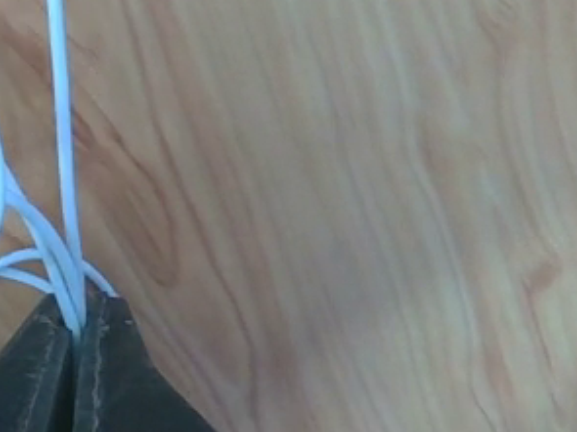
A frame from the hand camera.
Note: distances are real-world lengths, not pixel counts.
### Any idea how far pixel (8,174) is from pixel (323,391)? Use a full sentence.
The Euclidean distance from pixel (8,174) to pixel (323,391) measures 0.078 m.

### How far away does pixel (8,174) sit from the point where this was shot? Use a full sentence.
Pixel (8,174) is at a depth of 0.135 m.

### Tell me which of pixel (190,106) and pixel (443,239) sits nearer to the lens. Use a full sentence.
Between pixel (190,106) and pixel (443,239), the lens is nearest to pixel (190,106).

### Okay, pixel (311,32) versus pixel (323,391): which one's closer to the camera? Use a full sentence.
Of pixel (311,32) and pixel (323,391), the lower depth value goes to pixel (311,32).

### What depth would a depth sensor at the camera report for pixel (472,276)? Use a full sentence.
The depth of pixel (472,276) is 0.178 m.

